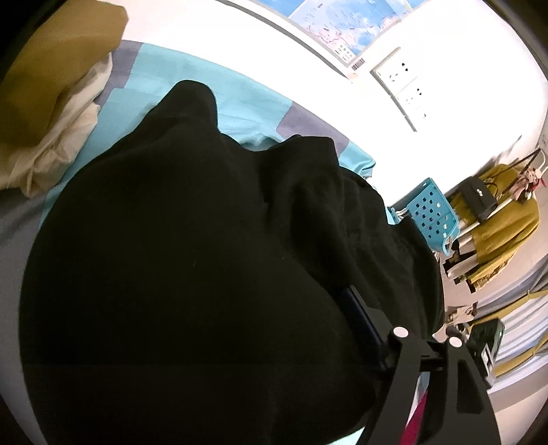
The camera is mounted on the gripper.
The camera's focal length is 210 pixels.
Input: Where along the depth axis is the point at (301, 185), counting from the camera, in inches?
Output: Around 5.5 inches.
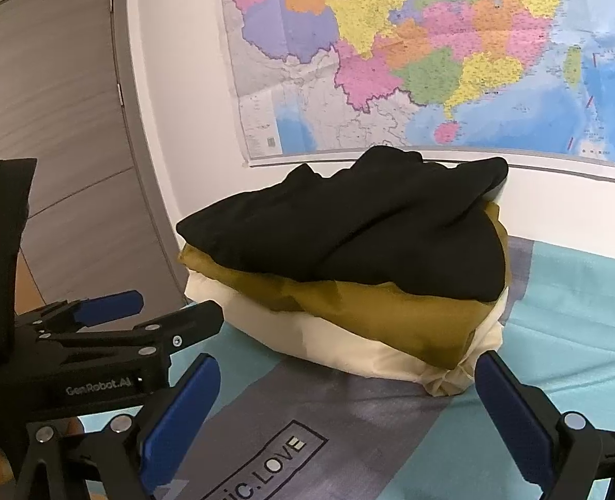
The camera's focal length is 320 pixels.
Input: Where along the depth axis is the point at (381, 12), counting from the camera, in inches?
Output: Around 13.0 inches.
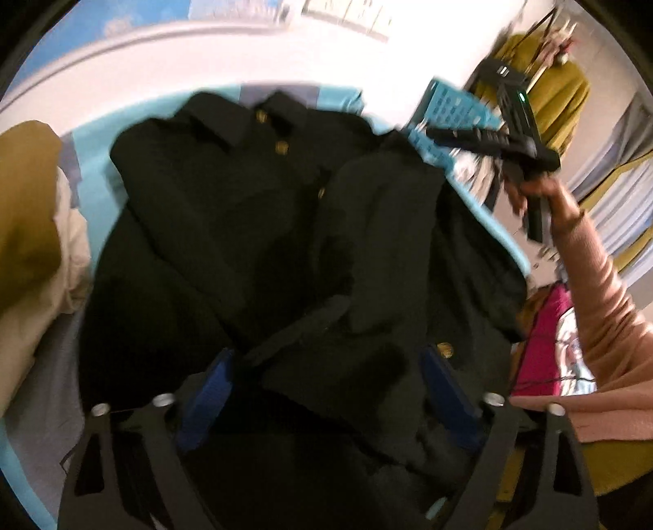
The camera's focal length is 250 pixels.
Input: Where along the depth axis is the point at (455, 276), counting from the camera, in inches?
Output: Around 8.7 inches.
